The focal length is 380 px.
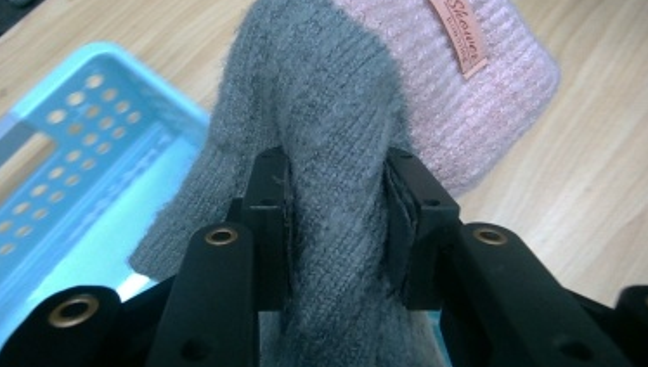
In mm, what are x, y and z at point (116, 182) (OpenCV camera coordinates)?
(-154, -1, 273)

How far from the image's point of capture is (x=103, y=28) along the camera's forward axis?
1.038 feet

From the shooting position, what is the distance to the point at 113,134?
25.6 centimetres

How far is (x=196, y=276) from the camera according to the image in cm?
6.3

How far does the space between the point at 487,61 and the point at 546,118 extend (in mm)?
227

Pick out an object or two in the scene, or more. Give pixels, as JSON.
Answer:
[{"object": "knit hat", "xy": [349, 89]}]

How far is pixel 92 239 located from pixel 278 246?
24.4cm

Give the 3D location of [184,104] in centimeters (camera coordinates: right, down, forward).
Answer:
(-7.6, -4.3, 20.1)

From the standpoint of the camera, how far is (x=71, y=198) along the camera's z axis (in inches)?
10.16

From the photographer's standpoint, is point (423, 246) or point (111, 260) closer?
point (423, 246)

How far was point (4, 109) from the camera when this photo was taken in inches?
11.53

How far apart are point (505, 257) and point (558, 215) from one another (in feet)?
0.80

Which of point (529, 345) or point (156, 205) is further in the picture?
point (156, 205)

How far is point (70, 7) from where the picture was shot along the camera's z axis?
1.057 ft

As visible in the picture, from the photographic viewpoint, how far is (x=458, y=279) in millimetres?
71

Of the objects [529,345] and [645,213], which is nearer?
[529,345]

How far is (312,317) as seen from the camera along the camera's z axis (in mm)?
90
